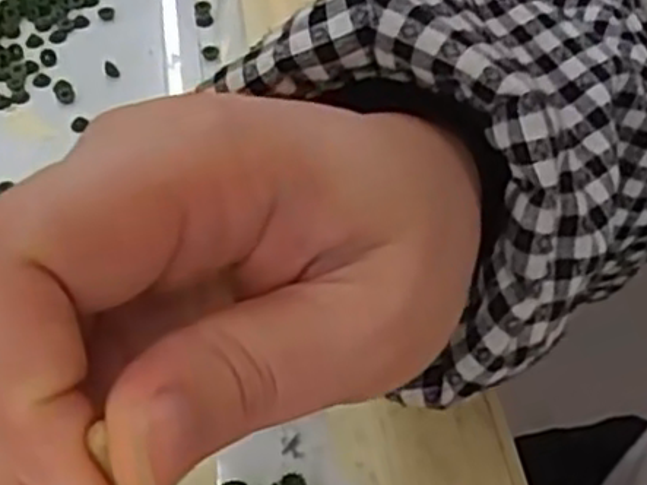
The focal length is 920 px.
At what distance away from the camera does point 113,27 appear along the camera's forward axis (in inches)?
15.02

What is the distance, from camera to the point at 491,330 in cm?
20.1

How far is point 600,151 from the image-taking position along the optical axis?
0.235 metres

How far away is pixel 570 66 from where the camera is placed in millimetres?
243

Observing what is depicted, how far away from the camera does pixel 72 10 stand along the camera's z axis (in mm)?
384

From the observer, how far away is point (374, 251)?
0.523 ft

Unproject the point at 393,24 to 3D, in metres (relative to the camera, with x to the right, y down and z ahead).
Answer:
(0.014, -0.046, 0.195)

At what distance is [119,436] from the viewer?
12.1cm

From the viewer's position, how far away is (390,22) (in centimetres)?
19.6

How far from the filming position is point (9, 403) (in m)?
0.117
